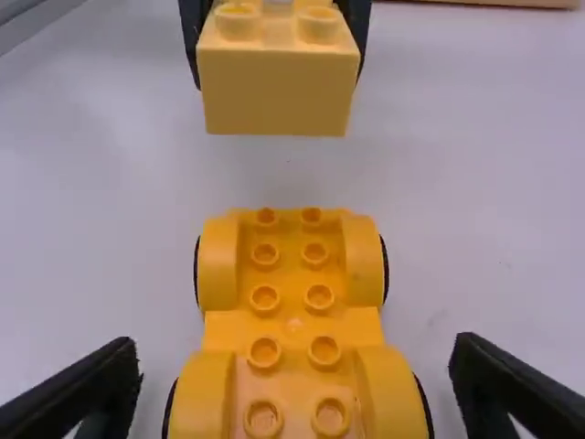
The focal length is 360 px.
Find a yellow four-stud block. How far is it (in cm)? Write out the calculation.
Pixel: (276, 91)
Endpoints: (197, 68), (358, 68)
Size in the image = 358 - 197 = 161 px
True size ≈ 3.2 cm
Distance = focal length × true size / size in the image = 360 × 3.2 / 161 = 7.2 cm
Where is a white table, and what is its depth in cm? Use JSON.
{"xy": [83, 238], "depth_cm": 15.1}
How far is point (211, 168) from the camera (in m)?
0.183
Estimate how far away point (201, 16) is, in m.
0.083
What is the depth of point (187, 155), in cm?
19.0
